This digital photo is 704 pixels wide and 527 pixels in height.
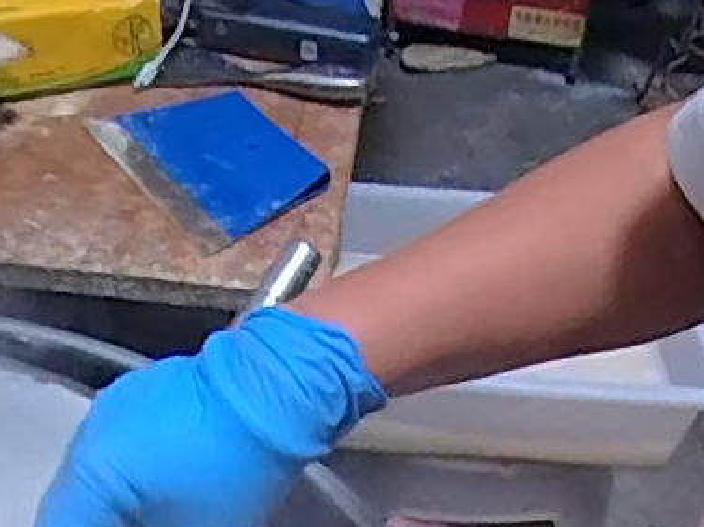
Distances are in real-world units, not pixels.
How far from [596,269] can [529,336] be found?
1.48 inches

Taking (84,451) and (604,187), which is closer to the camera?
(84,451)

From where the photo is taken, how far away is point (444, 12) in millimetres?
2130

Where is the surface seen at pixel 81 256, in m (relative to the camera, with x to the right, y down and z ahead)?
(-0.179, -0.005, 0.717)

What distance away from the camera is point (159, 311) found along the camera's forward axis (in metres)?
0.699

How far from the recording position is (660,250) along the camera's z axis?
42.8cm

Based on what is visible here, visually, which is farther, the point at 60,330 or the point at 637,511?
the point at 637,511

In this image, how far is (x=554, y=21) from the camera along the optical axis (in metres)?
2.037

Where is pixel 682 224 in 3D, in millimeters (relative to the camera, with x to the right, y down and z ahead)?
(132, -16, 426)

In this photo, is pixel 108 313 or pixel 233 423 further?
pixel 108 313

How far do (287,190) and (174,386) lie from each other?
0.392 m

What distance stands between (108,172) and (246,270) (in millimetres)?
164

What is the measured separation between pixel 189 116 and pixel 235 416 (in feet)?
1.706

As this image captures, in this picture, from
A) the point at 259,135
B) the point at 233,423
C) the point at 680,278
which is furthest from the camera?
the point at 259,135

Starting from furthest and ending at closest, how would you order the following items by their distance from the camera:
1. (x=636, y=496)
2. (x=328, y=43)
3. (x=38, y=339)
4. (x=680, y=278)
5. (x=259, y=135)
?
(x=636, y=496) → (x=328, y=43) → (x=259, y=135) → (x=38, y=339) → (x=680, y=278)

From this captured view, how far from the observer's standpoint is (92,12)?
88.1cm

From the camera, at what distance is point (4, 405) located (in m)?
0.578

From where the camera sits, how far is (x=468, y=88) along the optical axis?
6.848 ft

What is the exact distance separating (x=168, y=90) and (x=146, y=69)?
34mm

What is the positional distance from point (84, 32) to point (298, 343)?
580mm

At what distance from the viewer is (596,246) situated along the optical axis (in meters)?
0.422

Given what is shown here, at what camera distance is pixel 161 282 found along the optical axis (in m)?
0.701

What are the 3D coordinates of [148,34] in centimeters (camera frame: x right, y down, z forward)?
(-16.9, -19.1, 89.9)
